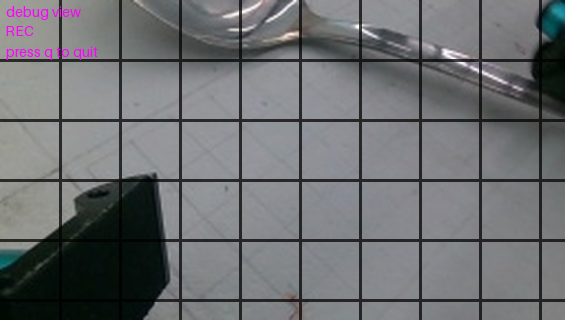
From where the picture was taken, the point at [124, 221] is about 8 cm away.
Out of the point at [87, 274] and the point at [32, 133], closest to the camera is the point at [87, 274].
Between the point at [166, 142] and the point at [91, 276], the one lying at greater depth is the point at [166, 142].
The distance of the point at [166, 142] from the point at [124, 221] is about 13 cm.
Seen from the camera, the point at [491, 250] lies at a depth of 18 cm.
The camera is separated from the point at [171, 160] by 20 cm.
